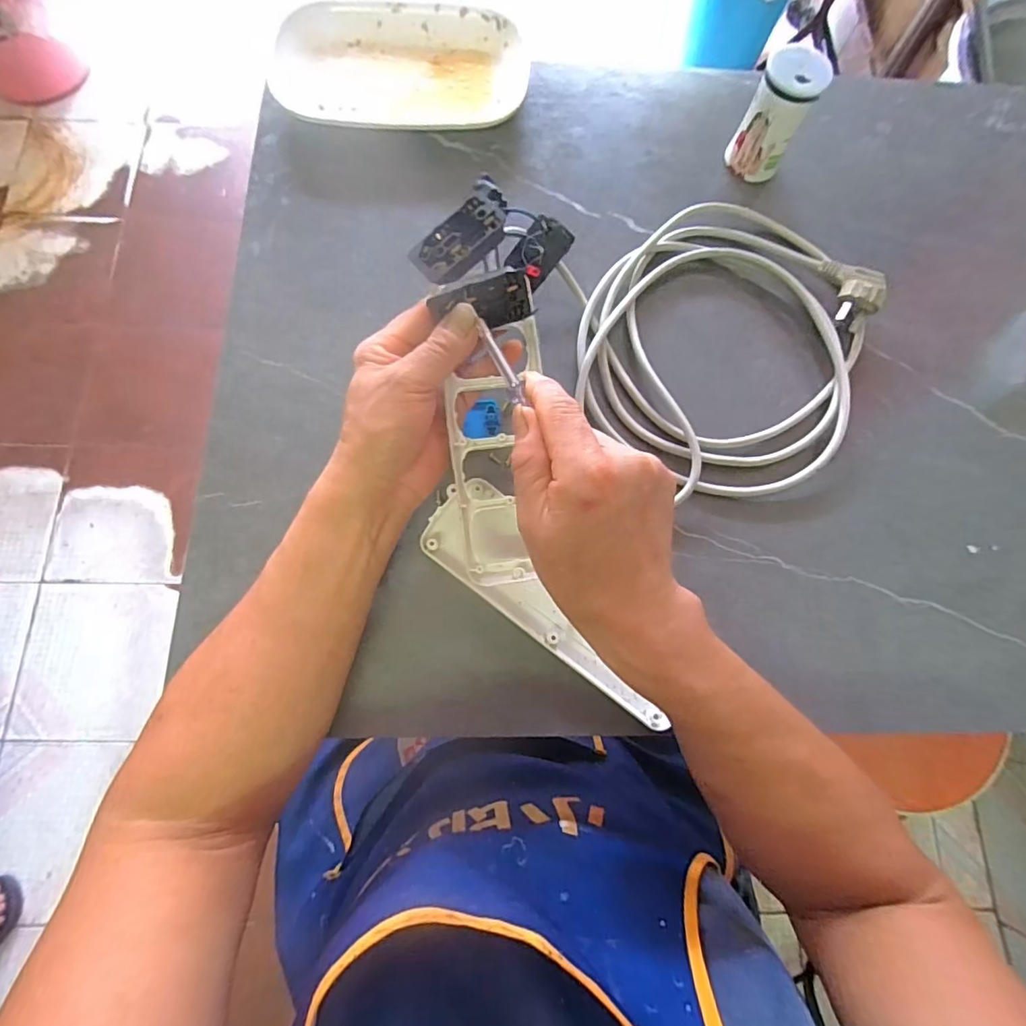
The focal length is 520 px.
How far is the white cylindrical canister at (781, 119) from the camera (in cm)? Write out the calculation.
Edges: (812, 48), (735, 175)
True size ≈ 12.5 cm
Size in pixels = sqrt((812 - 735)^2 + (175 - 48)^2) = 149 px
Distance = focal length * true size / size in pixels = 520 * 12.5 / 149 = 43.6 cm
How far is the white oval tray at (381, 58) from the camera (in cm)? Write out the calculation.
Edges: (269, 59), (529, 71)
True size ≈ 23.6 cm
Size in pixels = sqrt((529 - 269)^2 + (71 - 59)^2) = 260 px
Distance = focal length * true size / size in pixels = 520 * 23.6 / 260 = 47.2 cm
